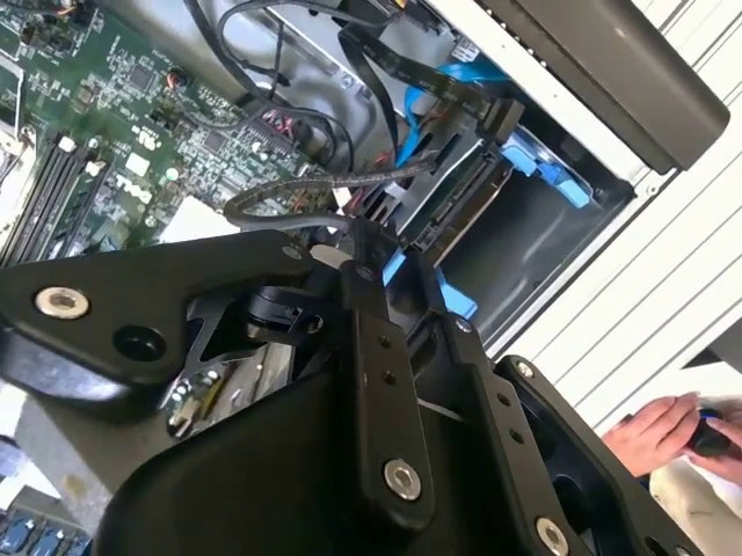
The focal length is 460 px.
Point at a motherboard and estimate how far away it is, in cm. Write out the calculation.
Position in the image: (107, 112)
Edge pixels: (138, 33), (161, 234)
Apparent size = √((161 - 138)² + (234 - 33)²) = 202 px
Real size ≈ 13.4 cm
Depth = focal length × real size / apparent size = 460 × 13.4 / 202 = 30.5 cm
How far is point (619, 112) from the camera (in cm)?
17.9
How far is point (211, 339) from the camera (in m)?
0.101
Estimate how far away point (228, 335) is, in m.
0.104
